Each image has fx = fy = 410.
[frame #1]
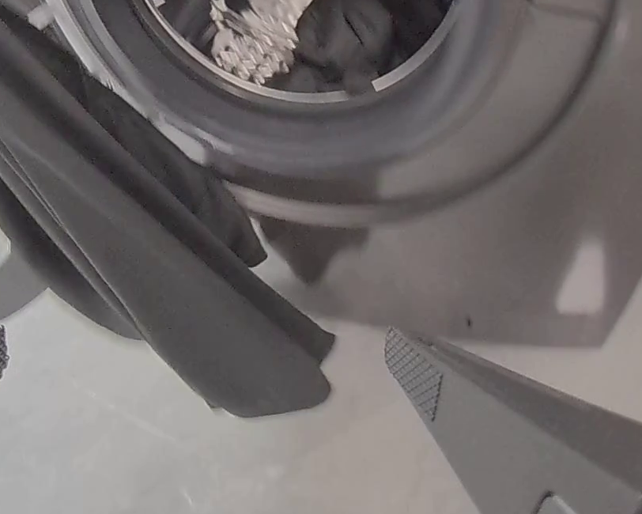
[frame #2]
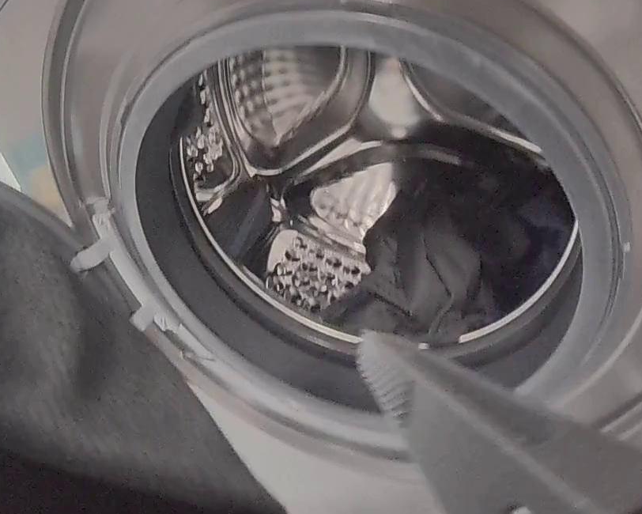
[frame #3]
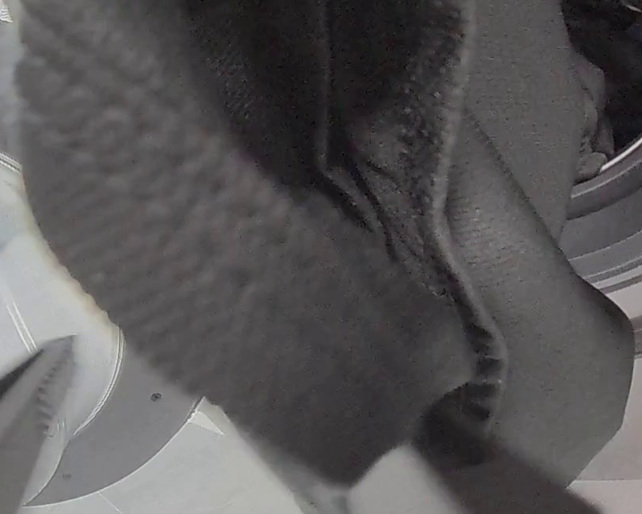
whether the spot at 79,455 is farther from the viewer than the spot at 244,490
Nope.
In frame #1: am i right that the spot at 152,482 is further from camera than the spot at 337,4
Yep.
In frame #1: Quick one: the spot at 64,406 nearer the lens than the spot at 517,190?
Nope.
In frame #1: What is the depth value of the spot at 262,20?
537 millimeters.
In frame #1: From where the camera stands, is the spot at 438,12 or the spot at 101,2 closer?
I'd say the spot at 101,2.
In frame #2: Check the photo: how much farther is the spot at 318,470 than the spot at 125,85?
By about 212 millimeters.
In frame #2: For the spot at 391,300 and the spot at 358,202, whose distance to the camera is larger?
I think the spot at 358,202.
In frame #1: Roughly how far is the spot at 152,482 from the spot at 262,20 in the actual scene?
The distance is about 675 millimeters.
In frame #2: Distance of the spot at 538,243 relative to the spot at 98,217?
~390 millimeters
